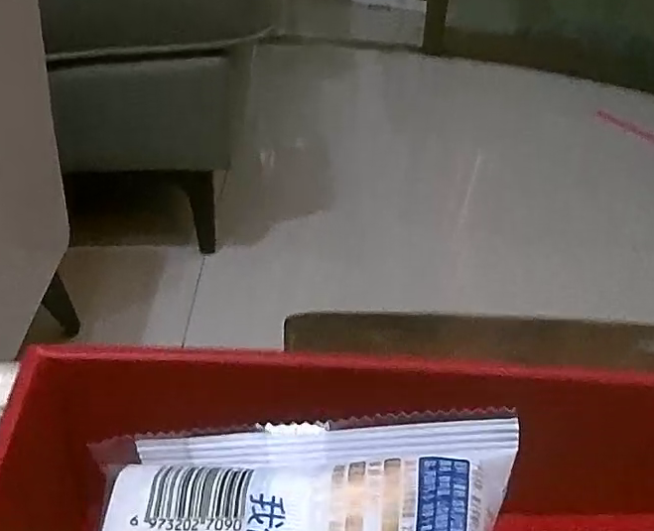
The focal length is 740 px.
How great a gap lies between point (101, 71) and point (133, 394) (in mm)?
574

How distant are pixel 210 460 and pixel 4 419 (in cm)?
6.7

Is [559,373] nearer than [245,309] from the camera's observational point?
Yes

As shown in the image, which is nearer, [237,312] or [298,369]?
[298,369]

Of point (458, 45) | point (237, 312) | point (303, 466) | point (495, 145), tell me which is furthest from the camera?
point (458, 45)

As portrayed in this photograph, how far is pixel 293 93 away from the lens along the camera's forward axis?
1397mm

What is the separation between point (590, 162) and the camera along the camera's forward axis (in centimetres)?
126.4

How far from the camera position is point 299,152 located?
1.158 m

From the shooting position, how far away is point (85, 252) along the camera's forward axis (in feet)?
2.869

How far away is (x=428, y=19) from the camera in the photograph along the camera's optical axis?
5.536 ft

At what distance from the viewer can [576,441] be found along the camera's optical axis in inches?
8.98

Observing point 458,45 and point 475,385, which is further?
point 458,45

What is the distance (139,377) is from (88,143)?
1.976 feet

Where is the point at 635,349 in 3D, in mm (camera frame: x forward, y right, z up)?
(399, 178, -40)

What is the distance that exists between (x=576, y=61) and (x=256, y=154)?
0.993 metres

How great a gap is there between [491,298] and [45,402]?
0.726 meters

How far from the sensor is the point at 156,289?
2.693 feet

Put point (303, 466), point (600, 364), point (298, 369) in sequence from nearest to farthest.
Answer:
1. point (303, 466)
2. point (298, 369)
3. point (600, 364)

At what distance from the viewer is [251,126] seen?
1.235 m

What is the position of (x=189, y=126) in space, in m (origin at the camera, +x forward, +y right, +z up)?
(0.761, -0.140, 0.150)

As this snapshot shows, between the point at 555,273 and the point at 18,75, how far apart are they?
26.69 inches

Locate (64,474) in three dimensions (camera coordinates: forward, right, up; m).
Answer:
(0.200, -0.077, -0.059)

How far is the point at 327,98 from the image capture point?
1.384 m
